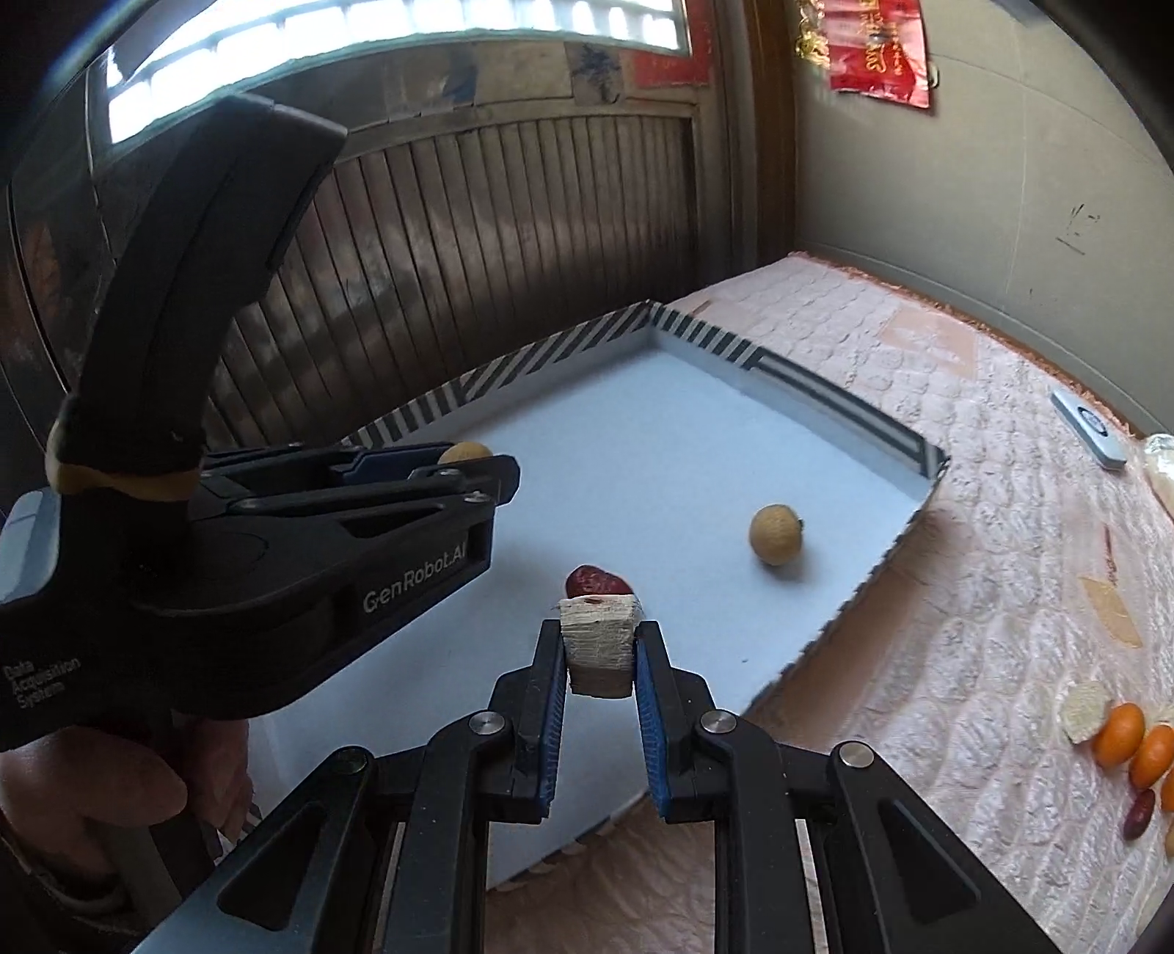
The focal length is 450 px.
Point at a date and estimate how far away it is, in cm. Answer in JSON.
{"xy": [599, 582], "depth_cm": 16.7}
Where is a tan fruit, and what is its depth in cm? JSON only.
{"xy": [775, 533], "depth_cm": 16.6}
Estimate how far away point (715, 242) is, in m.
0.549
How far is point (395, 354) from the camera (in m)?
0.345
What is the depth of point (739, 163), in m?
0.486
